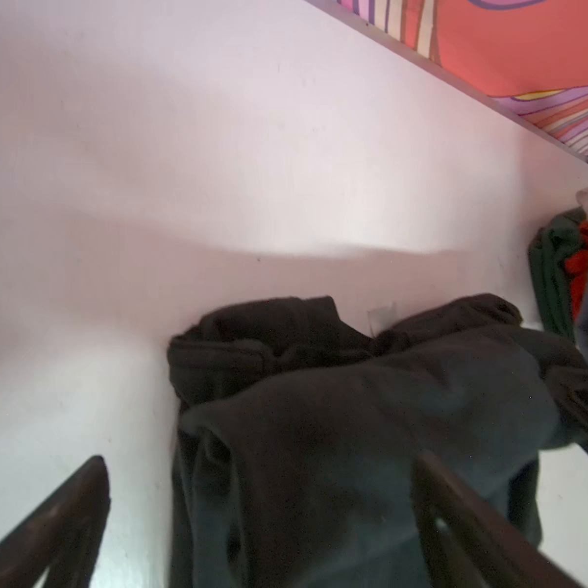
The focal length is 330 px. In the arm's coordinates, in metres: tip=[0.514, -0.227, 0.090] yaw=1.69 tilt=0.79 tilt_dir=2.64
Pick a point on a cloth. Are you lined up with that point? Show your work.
Cloth: at (558, 241)
Going straight down, the gripper lands at: (182, 431)
Offset right in the picture ≈ 0.380 m
Offset up in the picture ≈ 0.127 m
Picture right, in the arm's axes = (cos(yaw), sin(yaw)) = (cos(1.69), sin(1.69)) = (-0.119, 0.993)
Picture up, in the arm's axes = (-sin(yaw), cos(yaw)) = (-0.993, -0.119)
Move = offset right · picture right + offset up · picture up = 0.380 · (-0.119, 0.993) + 0.127 · (-0.993, -0.119) = (-0.171, 0.362) m
Goal = tip + move = (0.514, -0.227) + (-0.171, 0.362) = (0.343, 0.135) m
Length of the move = √((-0.171)² + 0.362²) = 0.400 m
Lined up (within 0.02 m)? 0.400 ≥ 0.02, so no
